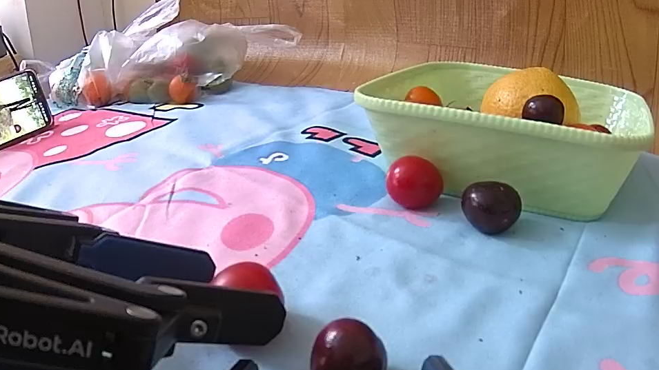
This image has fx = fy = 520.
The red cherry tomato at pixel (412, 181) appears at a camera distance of 25.7 centimeters.
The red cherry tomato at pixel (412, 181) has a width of 2.9 centimeters.
